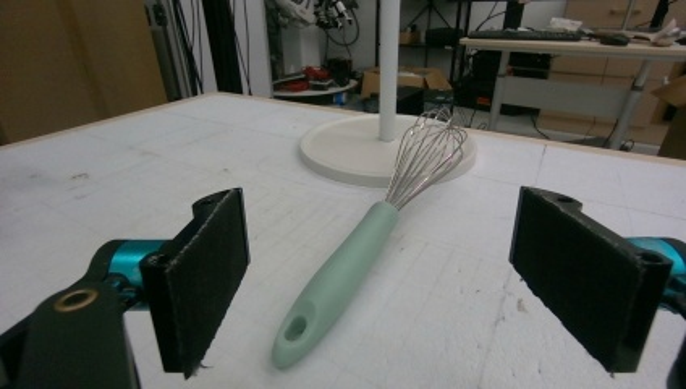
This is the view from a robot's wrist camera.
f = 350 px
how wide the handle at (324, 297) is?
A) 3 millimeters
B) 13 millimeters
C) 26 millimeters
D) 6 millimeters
C
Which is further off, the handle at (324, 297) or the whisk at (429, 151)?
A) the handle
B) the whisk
B
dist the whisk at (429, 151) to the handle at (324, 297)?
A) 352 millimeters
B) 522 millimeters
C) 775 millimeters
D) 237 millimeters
D
